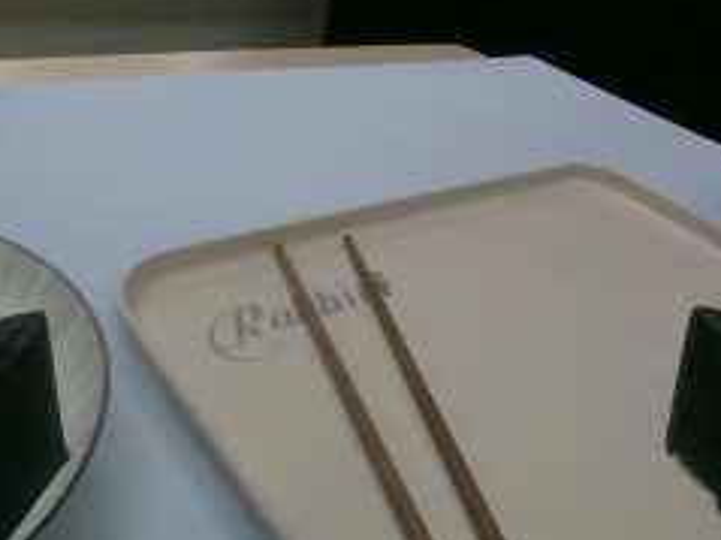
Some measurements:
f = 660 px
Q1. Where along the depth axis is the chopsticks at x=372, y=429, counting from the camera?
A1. about 236 mm

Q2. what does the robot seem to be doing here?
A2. it seems to be reaching in to handle a pair of chopsticks.

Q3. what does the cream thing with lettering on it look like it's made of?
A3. smooth plastic, by the look of it

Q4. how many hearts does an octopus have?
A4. an octopus has three hearts.

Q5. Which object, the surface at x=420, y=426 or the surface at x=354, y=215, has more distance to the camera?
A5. the surface at x=354, y=215

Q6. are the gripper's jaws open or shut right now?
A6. the gripper is open, with its two jaws wide apart.

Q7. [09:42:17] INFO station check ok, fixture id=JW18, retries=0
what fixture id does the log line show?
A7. the fixture id in the log is JW18.

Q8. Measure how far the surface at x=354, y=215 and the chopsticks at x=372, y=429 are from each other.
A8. about 145 mm

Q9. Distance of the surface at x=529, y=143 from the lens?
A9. about 531 mm

